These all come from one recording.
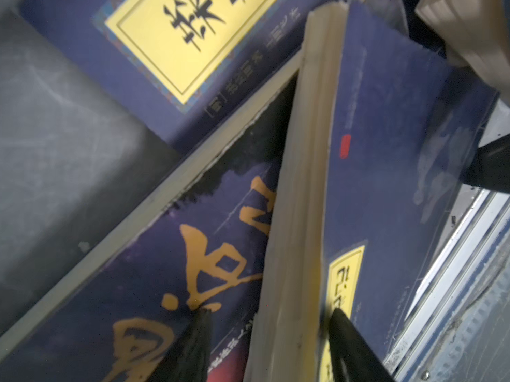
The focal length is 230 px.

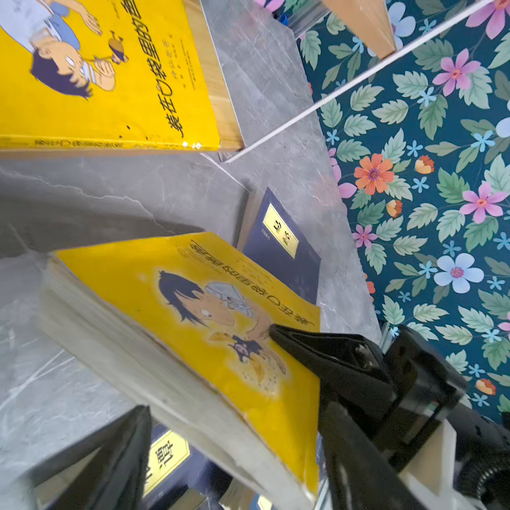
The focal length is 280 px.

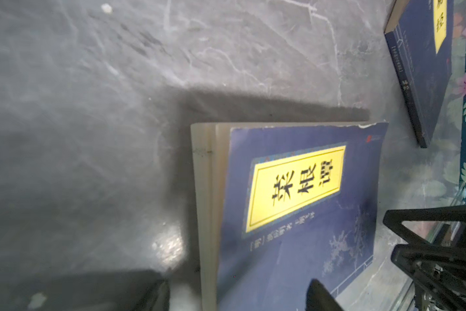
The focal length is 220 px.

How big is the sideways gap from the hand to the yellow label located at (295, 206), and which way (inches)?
1.3 right

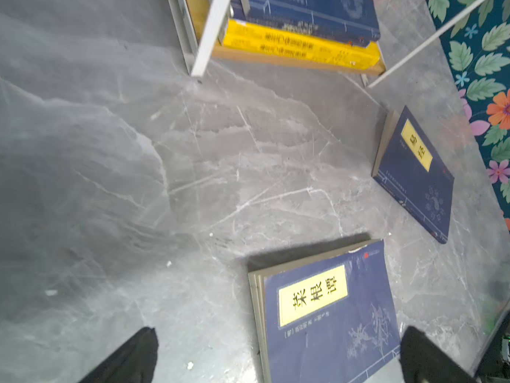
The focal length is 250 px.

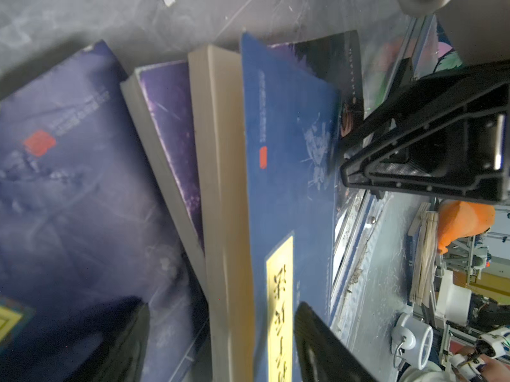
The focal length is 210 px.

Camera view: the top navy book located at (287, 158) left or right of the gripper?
right

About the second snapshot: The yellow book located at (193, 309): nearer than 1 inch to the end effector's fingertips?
No.

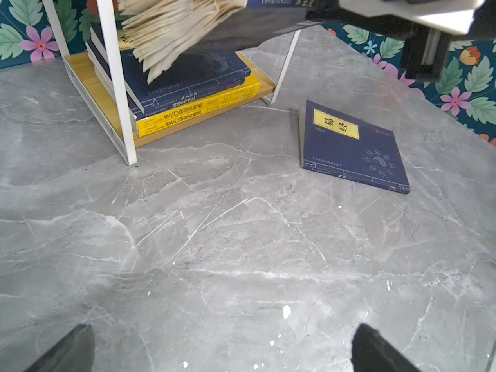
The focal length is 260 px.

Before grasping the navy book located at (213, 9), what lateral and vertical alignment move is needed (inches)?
0.2 left, then 4.2 up

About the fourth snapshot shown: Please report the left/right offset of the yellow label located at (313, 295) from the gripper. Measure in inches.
1.4 right

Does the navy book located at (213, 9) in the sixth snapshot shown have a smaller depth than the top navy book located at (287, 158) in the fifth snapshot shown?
No.

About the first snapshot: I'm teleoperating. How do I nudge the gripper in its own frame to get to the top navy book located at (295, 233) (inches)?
0.4 right, then 1.5 up, then 0.2 forward

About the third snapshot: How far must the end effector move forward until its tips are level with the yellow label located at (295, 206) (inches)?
1.6

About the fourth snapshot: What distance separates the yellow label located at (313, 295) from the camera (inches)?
9.6

